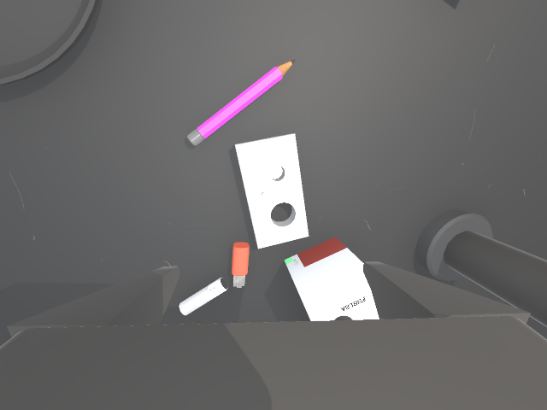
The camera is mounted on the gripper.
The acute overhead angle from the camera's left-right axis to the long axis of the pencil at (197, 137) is 36°.
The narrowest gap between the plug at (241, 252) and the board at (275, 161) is 0.8 centimeters.
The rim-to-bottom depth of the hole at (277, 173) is 1.2 centimeters.
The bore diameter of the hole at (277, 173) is 1.5 centimeters.
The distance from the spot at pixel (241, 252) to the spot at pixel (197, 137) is 11.3 centimeters.
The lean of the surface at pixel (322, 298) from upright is 90°.
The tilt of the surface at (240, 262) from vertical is 90°.
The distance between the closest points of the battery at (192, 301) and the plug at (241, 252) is 0.7 centimeters.
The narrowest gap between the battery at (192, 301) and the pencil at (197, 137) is 13.4 centimeters.
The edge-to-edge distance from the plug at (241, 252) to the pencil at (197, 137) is 10.0 centimeters.
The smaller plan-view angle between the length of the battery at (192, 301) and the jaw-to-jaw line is 30°.
